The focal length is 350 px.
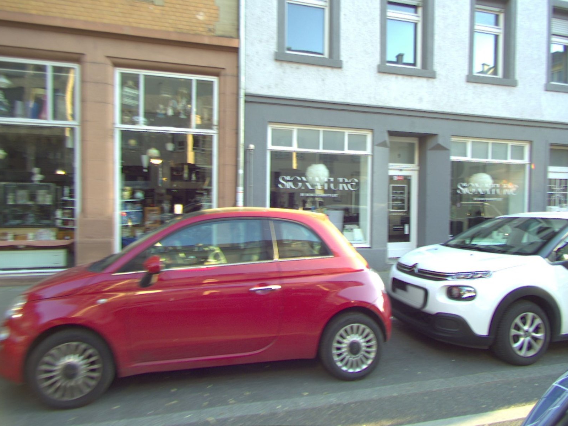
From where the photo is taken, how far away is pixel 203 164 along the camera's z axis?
765 centimetres

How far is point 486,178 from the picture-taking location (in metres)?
8.74

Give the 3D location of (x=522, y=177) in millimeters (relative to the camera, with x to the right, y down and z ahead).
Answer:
(6197, -892, 9209)

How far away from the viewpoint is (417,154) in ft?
28.5

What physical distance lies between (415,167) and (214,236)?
690 centimetres

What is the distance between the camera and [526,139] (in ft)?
29.0

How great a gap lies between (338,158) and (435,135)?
438cm

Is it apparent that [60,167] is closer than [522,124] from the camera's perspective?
Yes

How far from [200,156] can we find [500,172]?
8.43 meters

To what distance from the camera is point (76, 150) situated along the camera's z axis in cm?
645

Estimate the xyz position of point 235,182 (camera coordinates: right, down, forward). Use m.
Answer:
(-0.97, -0.59, 7.03)

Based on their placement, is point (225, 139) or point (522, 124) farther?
point (522, 124)

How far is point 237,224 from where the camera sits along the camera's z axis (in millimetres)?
3137

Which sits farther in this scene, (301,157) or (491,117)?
(301,157)

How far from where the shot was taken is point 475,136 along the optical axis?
8240 millimetres

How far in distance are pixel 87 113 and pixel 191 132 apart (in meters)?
1.85

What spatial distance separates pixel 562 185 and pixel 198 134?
30.7 feet

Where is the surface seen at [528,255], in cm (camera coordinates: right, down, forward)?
(246, 42, 358)

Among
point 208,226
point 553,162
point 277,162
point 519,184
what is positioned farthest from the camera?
point 277,162

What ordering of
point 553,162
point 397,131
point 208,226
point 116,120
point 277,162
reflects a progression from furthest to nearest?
point 277,162 → point 553,162 → point 397,131 → point 116,120 → point 208,226

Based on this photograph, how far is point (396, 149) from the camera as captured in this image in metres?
8.56

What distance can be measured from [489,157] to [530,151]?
4.09 feet

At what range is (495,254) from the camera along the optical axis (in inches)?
146
